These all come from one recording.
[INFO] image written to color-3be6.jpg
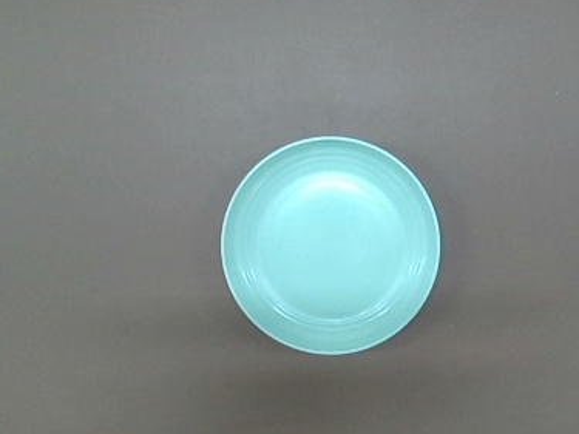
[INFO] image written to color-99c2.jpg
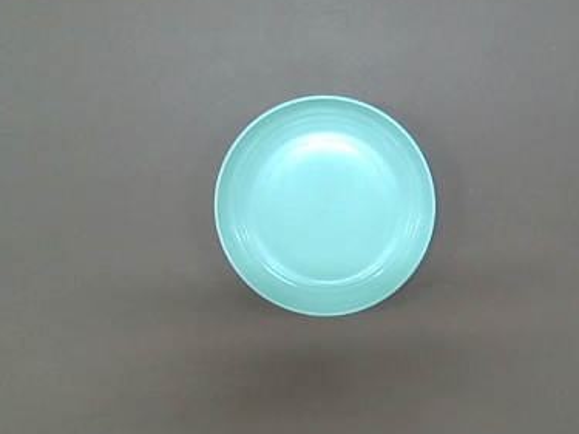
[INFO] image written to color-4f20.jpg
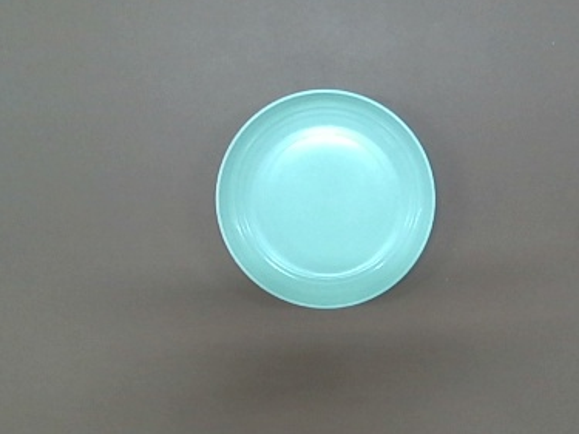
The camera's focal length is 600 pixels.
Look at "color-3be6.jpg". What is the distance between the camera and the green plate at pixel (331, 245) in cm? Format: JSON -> {"estimate_cm": 55.5}
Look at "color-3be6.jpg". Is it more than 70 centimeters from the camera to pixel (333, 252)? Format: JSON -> {"estimate": false}
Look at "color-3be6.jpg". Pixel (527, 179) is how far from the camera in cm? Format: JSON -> {"estimate_cm": 54.4}
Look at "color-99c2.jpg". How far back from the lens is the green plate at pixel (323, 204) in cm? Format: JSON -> {"estimate_cm": 55.2}
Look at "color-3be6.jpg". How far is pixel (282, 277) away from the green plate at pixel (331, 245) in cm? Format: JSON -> {"estimate_cm": 5.5}
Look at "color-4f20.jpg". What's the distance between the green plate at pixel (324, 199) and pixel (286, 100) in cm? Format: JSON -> {"estimate_cm": 9.6}
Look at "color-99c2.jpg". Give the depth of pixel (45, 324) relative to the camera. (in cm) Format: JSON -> {"estimate_cm": 59.1}
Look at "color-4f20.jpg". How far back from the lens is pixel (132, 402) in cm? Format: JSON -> {"estimate_cm": 59.9}
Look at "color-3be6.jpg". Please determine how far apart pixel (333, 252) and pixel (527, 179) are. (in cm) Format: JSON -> {"estimate_cm": 19.3}
